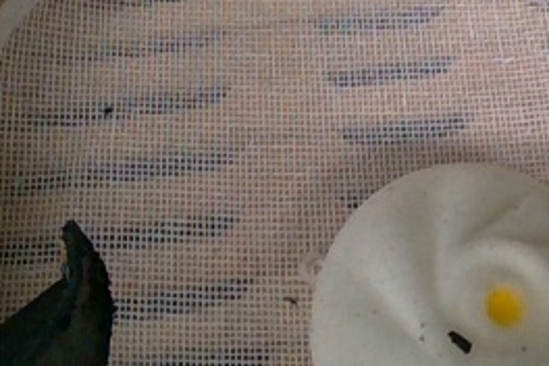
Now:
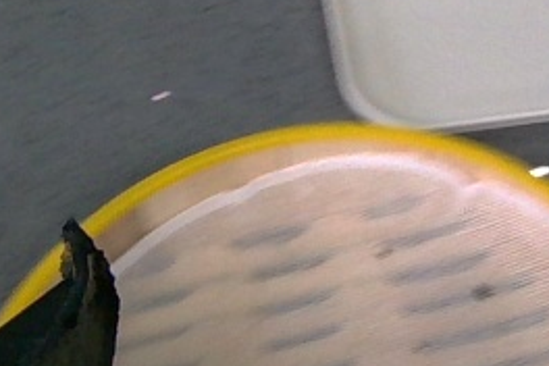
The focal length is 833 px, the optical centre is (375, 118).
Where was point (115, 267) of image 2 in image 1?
out of view
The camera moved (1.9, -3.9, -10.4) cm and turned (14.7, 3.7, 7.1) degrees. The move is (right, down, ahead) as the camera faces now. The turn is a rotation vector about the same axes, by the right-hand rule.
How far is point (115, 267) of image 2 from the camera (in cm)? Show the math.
Match in image 1: out of view, so can't triangulate
Depth by eye ≈ 27.3 cm
